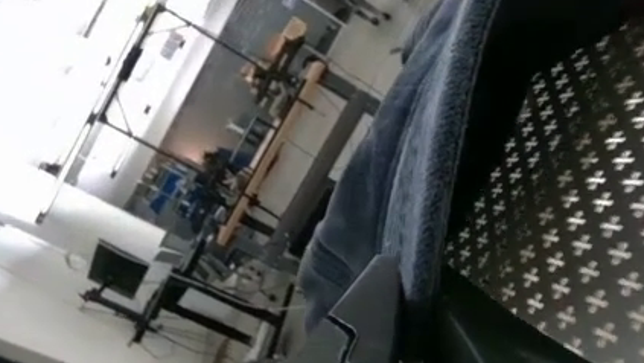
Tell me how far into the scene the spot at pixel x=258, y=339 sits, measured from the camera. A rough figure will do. About 350 centimetres.
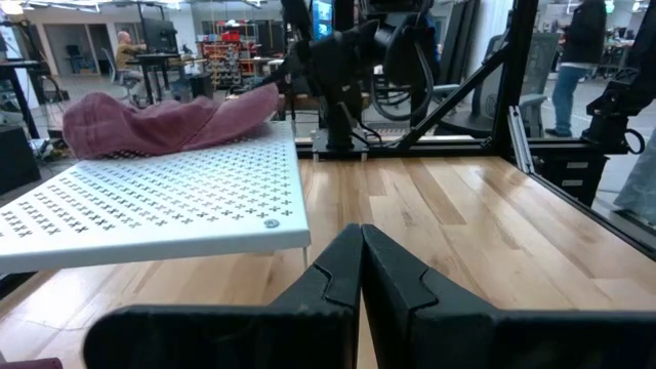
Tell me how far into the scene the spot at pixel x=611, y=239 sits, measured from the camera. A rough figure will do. About 42 centimetres.
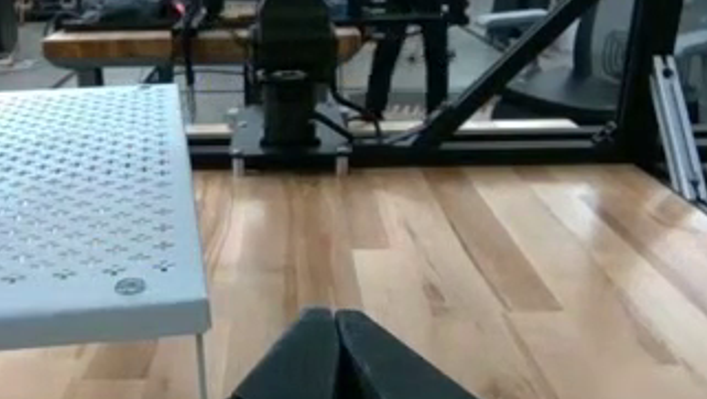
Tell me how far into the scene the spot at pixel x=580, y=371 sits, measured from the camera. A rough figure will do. About 41 centimetres.
